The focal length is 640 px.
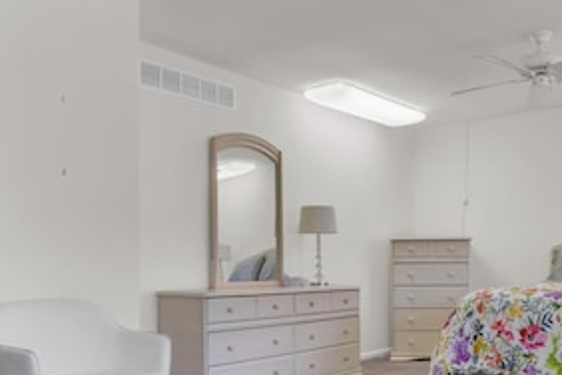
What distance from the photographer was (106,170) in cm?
372

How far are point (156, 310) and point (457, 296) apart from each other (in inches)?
118

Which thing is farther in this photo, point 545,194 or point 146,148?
point 545,194

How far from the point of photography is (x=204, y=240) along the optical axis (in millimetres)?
5083

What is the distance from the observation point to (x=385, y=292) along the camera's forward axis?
6.67 meters

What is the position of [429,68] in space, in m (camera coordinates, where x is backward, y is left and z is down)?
(-5.00, -1.17, -0.92)

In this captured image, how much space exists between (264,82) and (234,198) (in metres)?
1.06

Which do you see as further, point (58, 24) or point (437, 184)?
point (437, 184)

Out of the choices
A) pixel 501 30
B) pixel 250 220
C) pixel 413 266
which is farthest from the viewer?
pixel 413 266

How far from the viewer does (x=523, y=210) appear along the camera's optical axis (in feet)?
20.3

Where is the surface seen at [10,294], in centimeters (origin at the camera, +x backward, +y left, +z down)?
(-330, 125, 52)

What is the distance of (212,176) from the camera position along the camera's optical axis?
5.15 meters

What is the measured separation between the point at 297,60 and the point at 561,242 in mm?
3027

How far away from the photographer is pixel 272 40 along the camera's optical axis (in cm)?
462

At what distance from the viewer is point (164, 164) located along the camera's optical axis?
4.91m

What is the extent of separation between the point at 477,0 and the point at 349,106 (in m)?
2.20

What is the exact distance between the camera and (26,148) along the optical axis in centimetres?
345

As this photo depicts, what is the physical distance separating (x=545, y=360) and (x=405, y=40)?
7.60ft

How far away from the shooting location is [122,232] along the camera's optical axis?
12.3ft

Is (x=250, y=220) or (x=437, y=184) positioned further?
(x=437, y=184)

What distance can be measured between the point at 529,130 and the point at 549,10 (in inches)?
104

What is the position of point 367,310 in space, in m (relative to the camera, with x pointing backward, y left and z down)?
(-6.40, -0.89, 1.25)

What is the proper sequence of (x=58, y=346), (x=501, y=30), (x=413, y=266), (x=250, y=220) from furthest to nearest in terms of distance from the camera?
1. (x=413, y=266)
2. (x=250, y=220)
3. (x=501, y=30)
4. (x=58, y=346)
